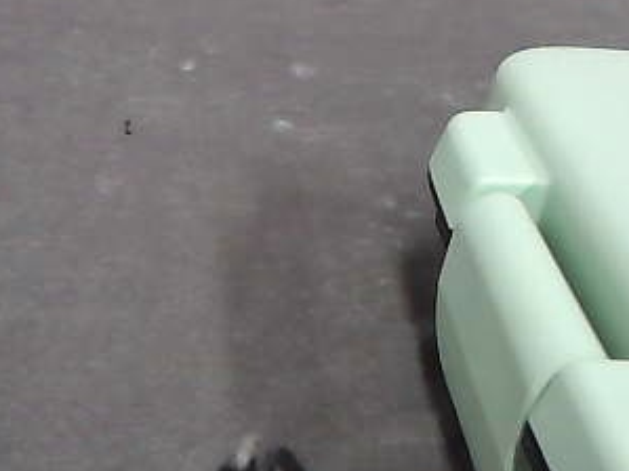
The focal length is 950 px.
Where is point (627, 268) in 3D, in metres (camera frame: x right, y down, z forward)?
(0.075, 0.008, 0.233)

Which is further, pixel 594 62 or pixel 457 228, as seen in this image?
pixel 594 62

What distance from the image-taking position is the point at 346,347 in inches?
13.06

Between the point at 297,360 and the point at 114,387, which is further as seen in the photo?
the point at 297,360

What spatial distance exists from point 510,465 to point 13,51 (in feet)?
1.276

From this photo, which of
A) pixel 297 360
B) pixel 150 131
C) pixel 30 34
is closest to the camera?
pixel 297 360

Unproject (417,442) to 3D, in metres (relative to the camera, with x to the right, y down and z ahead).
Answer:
(0.032, 0.064, 0.296)

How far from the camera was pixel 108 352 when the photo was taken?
0.317m

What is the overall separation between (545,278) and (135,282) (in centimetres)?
16.4

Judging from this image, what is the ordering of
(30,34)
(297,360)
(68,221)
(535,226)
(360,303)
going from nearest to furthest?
(535,226) → (297,360) → (360,303) → (68,221) → (30,34)

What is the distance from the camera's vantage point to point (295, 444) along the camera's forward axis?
0.951 ft

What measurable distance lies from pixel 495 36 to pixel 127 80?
241 mm

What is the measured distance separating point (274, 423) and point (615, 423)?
0.415ft

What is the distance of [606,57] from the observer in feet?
1.105

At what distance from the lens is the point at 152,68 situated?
1.700 ft

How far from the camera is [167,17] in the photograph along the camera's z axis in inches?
23.11

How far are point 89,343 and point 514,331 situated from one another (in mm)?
150

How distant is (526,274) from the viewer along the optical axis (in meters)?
0.247

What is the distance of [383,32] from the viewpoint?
1.963ft

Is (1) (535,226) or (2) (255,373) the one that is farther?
(2) (255,373)

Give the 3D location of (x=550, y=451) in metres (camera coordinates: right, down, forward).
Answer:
(0.051, 0.047, 0.208)

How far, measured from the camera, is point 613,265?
0.237m

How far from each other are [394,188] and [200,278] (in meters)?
0.114
